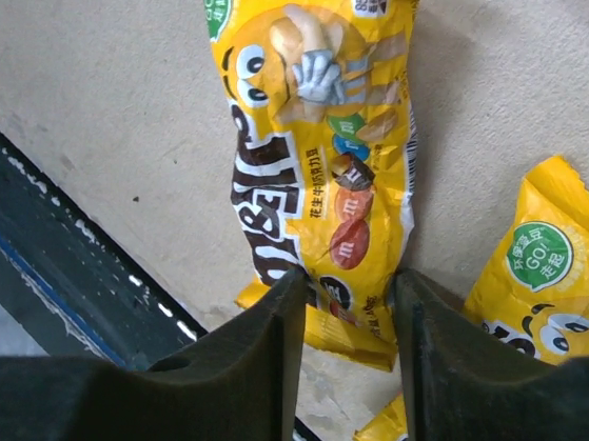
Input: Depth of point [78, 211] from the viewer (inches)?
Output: 9.4 in
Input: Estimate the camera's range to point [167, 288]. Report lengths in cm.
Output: 22.2 cm
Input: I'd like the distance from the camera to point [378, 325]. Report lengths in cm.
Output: 13.5 cm
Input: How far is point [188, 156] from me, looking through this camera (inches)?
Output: 7.2 in
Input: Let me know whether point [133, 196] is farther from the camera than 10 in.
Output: no
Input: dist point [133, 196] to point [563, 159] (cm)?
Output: 17.2 cm
